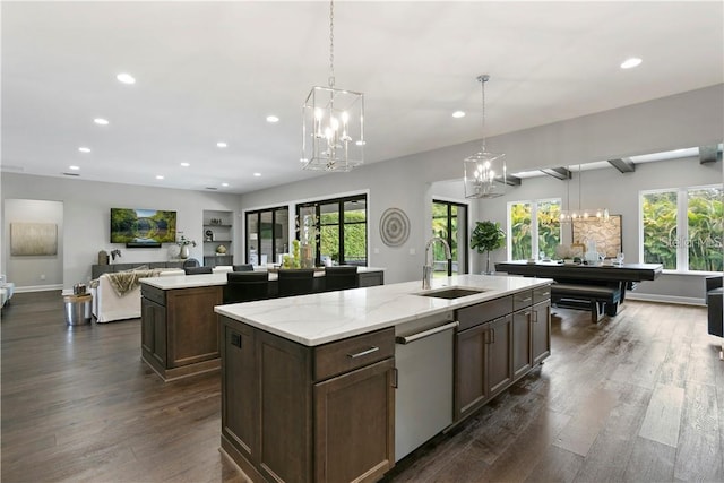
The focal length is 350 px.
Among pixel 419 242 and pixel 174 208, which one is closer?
pixel 419 242

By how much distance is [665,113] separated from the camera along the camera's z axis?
390 centimetres

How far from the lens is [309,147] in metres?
5.90

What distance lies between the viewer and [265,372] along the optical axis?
173 centimetres

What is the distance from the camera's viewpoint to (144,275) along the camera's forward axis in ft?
18.9

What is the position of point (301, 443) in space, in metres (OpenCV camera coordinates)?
(-0.26, 0.88, 1.51)

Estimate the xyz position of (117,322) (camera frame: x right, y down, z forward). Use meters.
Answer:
(-3.89, 1.29, 5.51)

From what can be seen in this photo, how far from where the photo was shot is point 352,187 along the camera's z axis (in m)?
7.59

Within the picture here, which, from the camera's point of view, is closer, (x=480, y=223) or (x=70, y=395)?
(x=70, y=395)

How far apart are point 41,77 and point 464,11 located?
3.89 meters

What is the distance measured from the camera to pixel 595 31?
2.63 m

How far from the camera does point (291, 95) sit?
3814mm

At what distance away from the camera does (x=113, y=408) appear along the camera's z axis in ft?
8.77

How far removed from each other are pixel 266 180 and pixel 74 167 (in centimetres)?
399

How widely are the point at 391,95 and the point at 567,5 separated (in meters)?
1.80

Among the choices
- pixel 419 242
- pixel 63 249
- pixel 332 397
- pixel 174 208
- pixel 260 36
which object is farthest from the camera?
pixel 174 208

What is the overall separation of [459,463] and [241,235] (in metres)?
10.6

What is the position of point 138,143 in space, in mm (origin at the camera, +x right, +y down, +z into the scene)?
(-3605, -1588, 5598)

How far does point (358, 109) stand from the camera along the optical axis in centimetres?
425

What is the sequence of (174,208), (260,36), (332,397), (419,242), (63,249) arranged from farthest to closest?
(174,208) > (63,249) > (419,242) > (260,36) > (332,397)

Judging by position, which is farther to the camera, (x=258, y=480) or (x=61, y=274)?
(x=61, y=274)

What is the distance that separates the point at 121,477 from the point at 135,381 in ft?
5.04

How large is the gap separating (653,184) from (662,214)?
2.14 feet
